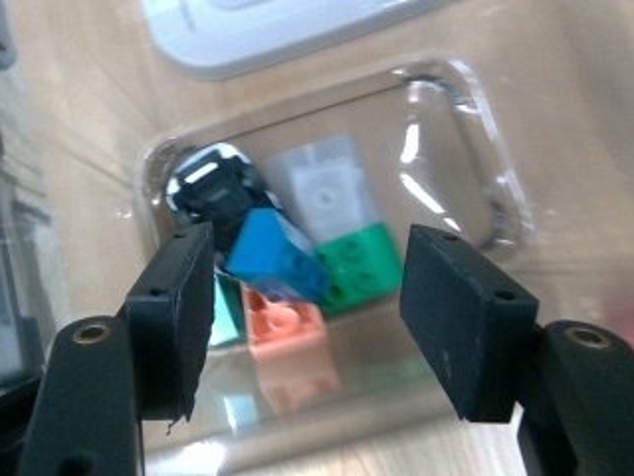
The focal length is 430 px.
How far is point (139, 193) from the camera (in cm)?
24.7
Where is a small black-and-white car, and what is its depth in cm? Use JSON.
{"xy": [214, 185], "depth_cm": 18.9}
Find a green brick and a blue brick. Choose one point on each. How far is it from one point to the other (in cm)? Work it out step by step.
Green brick: at (357, 266), depth ≈ 20.5 cm
Blue brick: at (274, 260), depth ≈ 17.0 cm
Offset across the image ≈ 4.1 cm
Depth offset = 20.5 - 17.0 = 3.5 cm
Straight-line distance = √(offset across the image² + depth offset²) = √(4.1² + 3.5²) = 5.4 cm
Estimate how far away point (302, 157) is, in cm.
23.8
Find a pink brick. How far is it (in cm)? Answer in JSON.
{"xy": [284, 332], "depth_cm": 18.2}
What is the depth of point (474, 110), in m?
0.235
